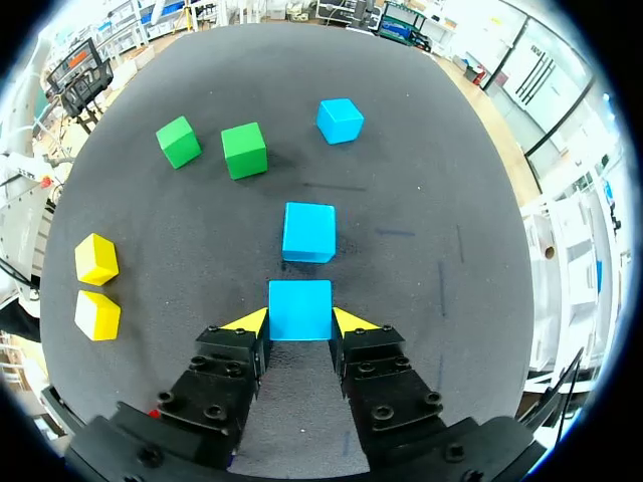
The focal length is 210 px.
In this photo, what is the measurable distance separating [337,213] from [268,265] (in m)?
0.06

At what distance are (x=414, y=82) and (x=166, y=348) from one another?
45.5cm

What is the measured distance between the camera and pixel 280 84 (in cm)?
20.8

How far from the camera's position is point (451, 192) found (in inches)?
7.04

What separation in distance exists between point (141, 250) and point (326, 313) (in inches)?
5.88

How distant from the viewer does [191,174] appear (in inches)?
6.19

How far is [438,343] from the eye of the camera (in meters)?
0.13

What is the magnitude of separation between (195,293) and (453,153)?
29.9 centimetres

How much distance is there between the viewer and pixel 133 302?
118 mm

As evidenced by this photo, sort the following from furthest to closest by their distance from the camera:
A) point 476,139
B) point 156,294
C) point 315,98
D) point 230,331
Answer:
point 476,139 → point 315,98 → point 156,294 → point 230,331

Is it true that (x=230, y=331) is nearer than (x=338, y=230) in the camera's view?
Yes

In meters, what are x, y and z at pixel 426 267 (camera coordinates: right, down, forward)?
(0.094, 0.027, 0.150)

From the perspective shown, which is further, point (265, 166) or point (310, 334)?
point (265, 166)

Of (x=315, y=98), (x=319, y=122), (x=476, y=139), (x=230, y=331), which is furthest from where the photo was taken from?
(x=476, y=139)

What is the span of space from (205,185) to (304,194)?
8.2cm

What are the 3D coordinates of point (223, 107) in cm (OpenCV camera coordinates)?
(-9.2, -13.7, 18.7)

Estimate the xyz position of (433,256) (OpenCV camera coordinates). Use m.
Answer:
(0.103, 0.019, 0.154)

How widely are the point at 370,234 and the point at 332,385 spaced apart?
0.370 feet

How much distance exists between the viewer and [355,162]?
0.18 meters

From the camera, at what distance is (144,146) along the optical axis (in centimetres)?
16.4

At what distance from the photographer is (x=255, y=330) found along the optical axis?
0.08 meters

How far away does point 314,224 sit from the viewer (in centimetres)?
12.1

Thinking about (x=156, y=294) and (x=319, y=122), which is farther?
(x=319, y=122)
